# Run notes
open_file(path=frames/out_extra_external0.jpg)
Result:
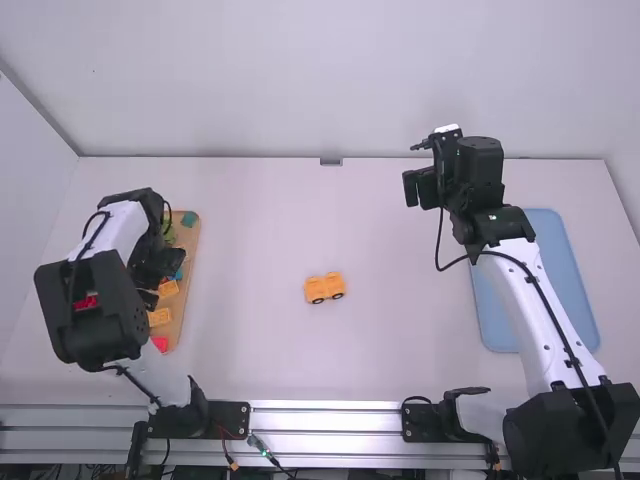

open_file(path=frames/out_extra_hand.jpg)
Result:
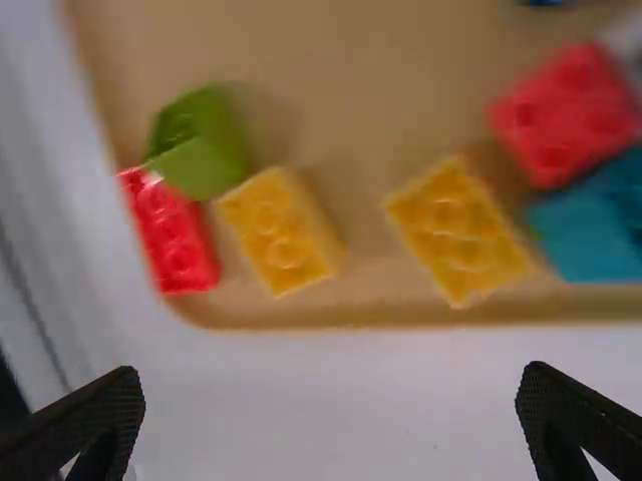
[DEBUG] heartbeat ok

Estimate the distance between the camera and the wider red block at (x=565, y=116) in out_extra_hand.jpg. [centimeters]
approximately 11.7 centimeters
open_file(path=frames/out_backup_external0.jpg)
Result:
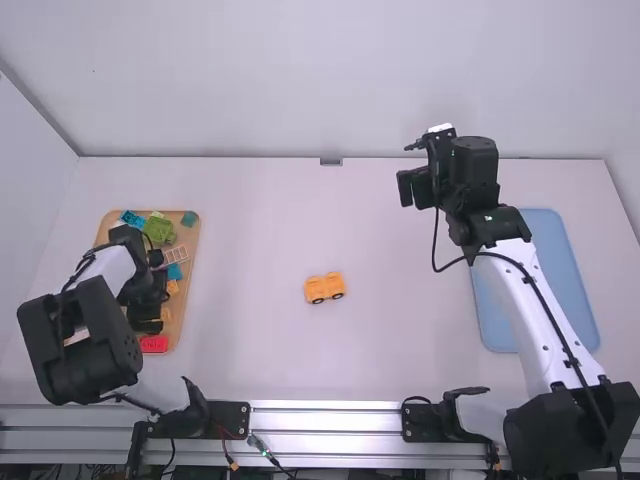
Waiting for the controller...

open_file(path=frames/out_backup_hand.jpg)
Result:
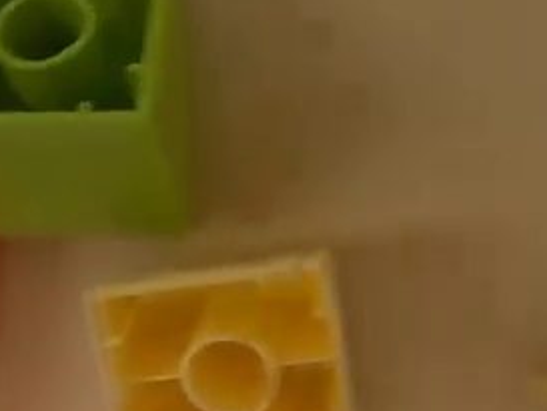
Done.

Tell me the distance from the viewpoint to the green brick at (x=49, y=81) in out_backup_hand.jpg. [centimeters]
approximately 9.8 centimeters
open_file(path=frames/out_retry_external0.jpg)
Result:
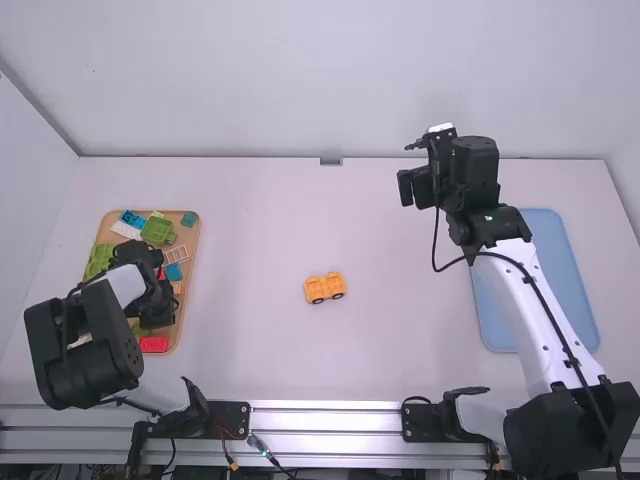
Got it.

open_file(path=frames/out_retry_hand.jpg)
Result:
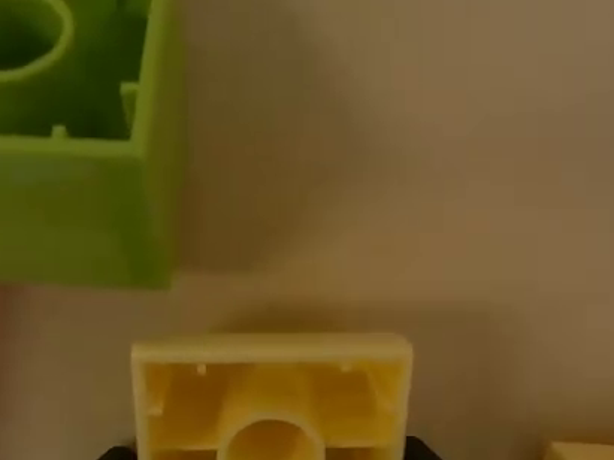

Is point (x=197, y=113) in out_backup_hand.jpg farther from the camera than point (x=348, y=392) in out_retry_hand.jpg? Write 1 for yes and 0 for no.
1
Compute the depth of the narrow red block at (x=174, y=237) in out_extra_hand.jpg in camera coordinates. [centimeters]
approximately 19.6 centimeters
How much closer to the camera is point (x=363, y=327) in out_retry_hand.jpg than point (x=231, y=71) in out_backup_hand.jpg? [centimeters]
2.6 centimeters
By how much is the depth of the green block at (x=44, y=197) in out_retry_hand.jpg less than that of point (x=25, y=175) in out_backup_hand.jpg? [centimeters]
4.4 centimeters
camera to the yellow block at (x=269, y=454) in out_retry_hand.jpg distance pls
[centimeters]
approximately 7.8 centimeters
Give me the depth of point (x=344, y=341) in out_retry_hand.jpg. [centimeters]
approximately 7.7 centimeters
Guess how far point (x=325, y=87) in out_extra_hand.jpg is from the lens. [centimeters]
approximately 15.7 centimeters
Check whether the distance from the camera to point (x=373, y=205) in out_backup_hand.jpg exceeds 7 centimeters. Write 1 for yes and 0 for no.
1
